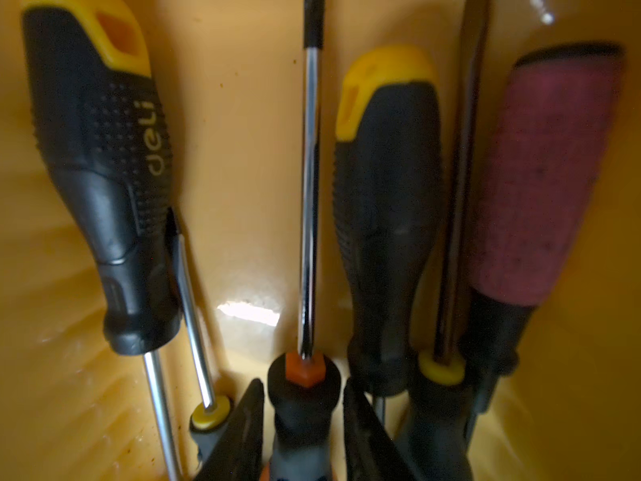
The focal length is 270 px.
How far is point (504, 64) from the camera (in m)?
0.070
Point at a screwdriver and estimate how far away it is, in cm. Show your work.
Location: (388, 184)
Edge pixels: (336, 233), (436, 233)
Span in the image = 436 - 336 = 100 px
True span ≈ 2.4 cm
Distance = focal length × true span / span in the image = 270 × 2.4 / 100 = 6.5 cm
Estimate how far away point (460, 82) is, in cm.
7.2
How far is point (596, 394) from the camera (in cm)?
6.3
